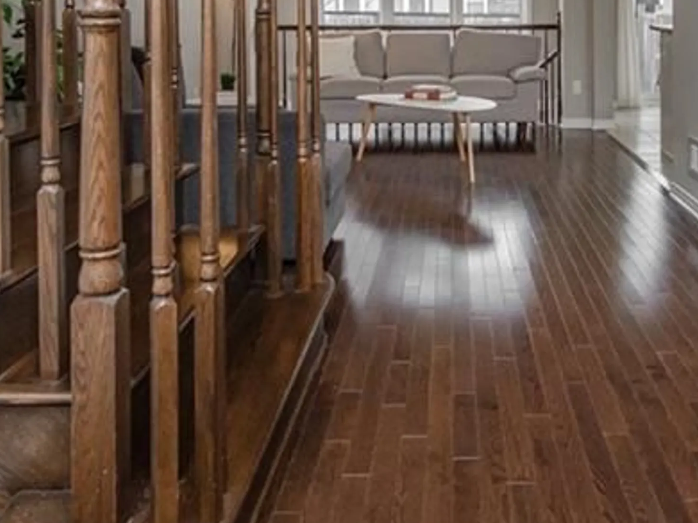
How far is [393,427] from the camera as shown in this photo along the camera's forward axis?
2.40 metres

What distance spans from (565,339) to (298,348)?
0.95 metres

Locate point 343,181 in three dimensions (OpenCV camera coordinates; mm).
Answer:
(-14, -362, 4367)

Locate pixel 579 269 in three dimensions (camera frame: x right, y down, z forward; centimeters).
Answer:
(90, 3, 377)

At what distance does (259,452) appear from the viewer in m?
1.86

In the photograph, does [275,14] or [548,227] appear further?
[548,227]

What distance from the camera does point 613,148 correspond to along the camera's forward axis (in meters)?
7.20

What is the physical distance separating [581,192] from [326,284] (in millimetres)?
2890

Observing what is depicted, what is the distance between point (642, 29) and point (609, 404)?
9386 mm

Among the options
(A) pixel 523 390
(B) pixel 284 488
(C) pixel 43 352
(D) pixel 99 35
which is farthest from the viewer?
(A) pixel 523 390

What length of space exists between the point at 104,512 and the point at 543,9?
8.55 m

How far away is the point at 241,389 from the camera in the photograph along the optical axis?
2144mm

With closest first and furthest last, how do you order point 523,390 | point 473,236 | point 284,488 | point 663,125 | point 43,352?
point 43,352 < point 284,488 < point 523,390 < point 473,236 < point 663,125

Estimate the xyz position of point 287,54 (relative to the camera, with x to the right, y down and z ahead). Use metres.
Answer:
(-0.49, -1.70, 7.98)

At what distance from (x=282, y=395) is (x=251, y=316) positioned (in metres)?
0.49

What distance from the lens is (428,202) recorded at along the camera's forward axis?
17.4ft

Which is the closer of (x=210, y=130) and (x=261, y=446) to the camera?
(x=210, y=130)

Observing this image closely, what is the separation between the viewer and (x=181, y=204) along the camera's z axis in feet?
9.02

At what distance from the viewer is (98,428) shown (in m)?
1.53

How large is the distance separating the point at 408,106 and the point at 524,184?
1149mm

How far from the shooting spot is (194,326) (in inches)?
68.0

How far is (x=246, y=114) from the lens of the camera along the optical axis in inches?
95.2

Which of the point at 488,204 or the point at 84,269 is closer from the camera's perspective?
the point at 84,269
